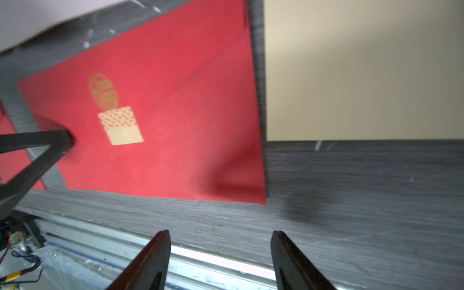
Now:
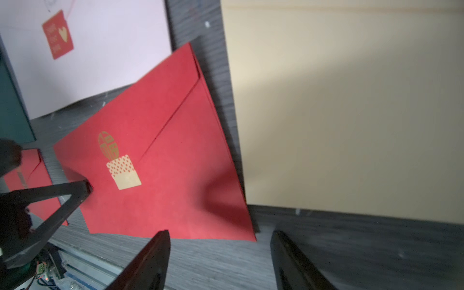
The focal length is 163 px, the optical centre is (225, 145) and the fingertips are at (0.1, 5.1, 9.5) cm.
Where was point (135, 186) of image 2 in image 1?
[135, 143]
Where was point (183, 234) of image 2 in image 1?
[187, 195]
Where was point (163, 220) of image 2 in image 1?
[165, 180]
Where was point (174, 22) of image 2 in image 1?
out of view
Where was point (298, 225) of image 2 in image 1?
[315, 161]
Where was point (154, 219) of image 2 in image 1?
[155, 179]
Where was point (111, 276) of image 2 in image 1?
[102, 239]
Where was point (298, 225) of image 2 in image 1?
[316, 161]
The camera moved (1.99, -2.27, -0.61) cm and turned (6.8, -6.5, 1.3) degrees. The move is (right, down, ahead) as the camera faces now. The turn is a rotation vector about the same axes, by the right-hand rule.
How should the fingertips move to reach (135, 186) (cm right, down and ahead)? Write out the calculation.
In image 1: (135, 143)
Lens distortion: small, but non-square pixels can throw off triangulation
Depth ≈ 13.8 cm
Right of the camera ≈ -7.6 cm
Down from the camera ≈ 3.2 cm
From the fingertips = (right, down, depth) - fingertips = (-7.6, 3.2, 13.8) - (0.1, 5.1, 9.5) = (-7.7, -1.9, 4.3) cm
Between the fingers? no
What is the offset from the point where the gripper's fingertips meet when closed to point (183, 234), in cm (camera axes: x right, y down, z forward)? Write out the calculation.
In image 1: (187, 195)
Lens distortion: small, but non-square pixels can throw off triangulation
Depth ≈ 12.8 cm
Right of the camera ≈ -3.3 cm
Down from the camera ≈ 6.5 cm
From the fingertips = (right, down, depth) - fingertips = (-3.3, 6.5, 12.8) - (0.1, 5.1, 9.5) = (-3.4, 1.4, 3.3) cm
Between the fingers? no
